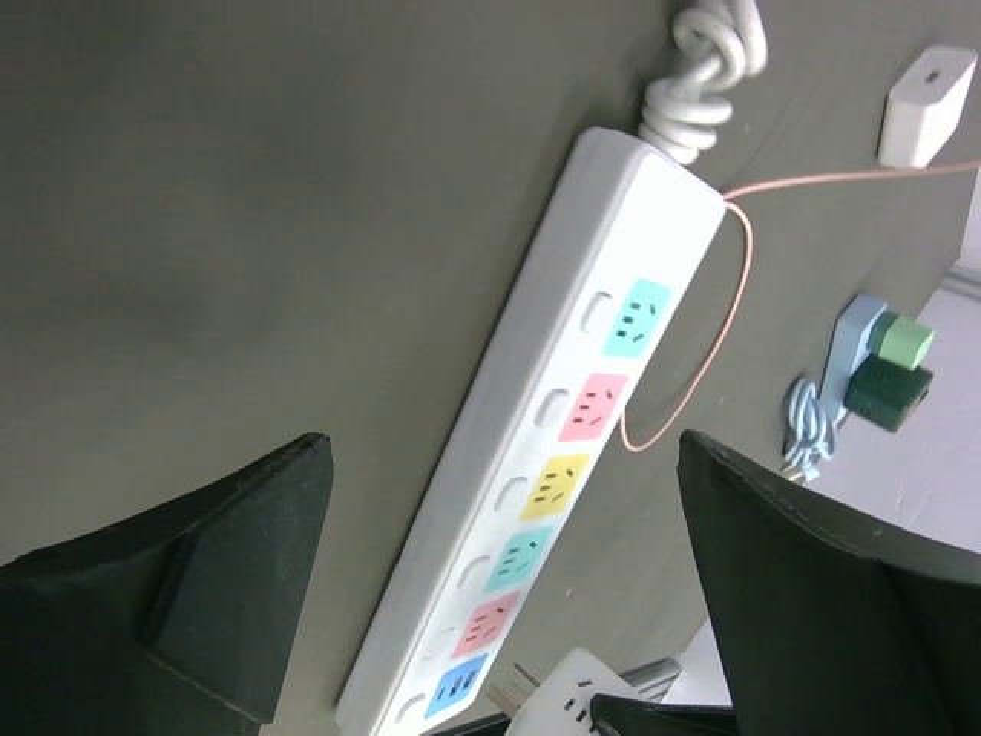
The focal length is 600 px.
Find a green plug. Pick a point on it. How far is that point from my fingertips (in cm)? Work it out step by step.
Where the fingertips would meet: at (502, 446), depth ~ 14.9 cm
Green plug: at (900, 341), depth ~ 55.5 cm
Forward = object depth - fingertip depth = 55.5 - 14.9 = 40.6 cm
Right of the fingertips ~ 37.6 cm
Down from the fingertips ~ -4.5 cm
Total distance = sqrt(forward**2 + right**2 + down**2) = sqrt(40.6**2 + 37.6**2 + (-4.5)**2) = 55.5 cm
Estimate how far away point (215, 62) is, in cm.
13.1
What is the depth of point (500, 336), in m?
0.232
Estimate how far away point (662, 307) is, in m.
0.258
